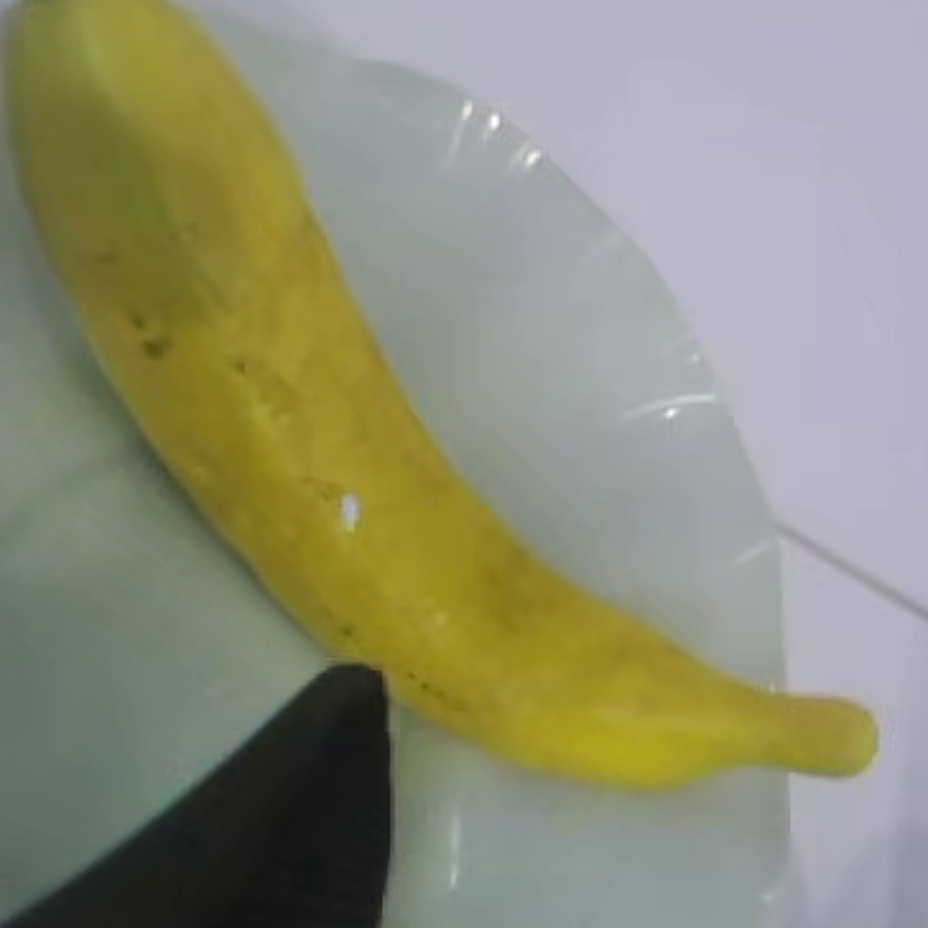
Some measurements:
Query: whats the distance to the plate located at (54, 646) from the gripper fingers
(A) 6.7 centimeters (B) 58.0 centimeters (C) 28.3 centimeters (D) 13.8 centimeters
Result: (D)
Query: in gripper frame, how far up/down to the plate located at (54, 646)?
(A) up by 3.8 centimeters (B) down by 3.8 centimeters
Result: (B)
